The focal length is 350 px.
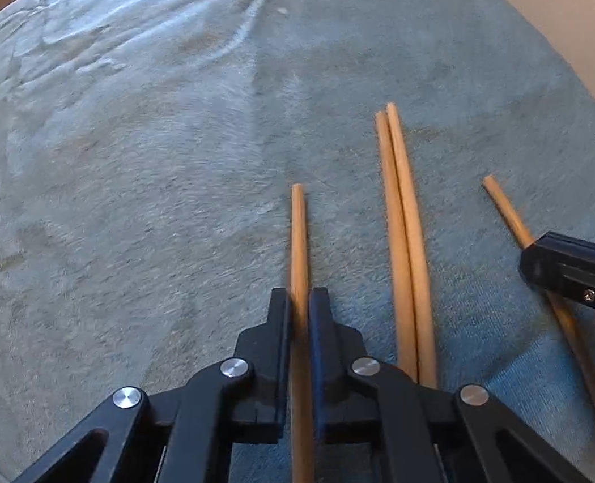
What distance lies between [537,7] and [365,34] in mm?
268

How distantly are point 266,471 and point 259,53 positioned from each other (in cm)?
20.7

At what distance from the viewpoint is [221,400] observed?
2.85 inches

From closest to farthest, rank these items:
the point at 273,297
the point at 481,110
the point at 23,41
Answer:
the point at 273,297, the point at 481,110, the point at 23,41

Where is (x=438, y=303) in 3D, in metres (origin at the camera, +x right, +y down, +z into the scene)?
(0.057, 0.026, 0.132)

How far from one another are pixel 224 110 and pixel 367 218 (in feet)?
0.296

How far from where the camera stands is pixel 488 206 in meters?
0.145

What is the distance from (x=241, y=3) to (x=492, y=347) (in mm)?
251

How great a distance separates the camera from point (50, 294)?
0.135 meters

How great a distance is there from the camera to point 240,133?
0.160m

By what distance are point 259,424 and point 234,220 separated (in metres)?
0.092

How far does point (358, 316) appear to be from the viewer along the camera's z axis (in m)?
0.132

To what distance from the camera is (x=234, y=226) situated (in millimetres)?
145

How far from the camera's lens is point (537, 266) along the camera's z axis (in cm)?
12.1

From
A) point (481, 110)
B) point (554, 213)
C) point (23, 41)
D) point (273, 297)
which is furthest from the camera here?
point (23, 41)

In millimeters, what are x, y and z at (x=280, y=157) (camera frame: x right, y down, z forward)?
(-8, -38, 155)

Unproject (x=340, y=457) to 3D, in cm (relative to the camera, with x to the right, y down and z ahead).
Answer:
(1.6, 8.3, 11.4)

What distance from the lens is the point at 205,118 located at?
16.3cm

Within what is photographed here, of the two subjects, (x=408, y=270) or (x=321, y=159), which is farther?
(x=321, y=159)

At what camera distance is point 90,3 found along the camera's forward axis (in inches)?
8.34

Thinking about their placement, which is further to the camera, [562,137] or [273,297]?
[562,137]

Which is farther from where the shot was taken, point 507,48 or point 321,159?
point 507,48

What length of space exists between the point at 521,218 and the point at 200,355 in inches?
6.15
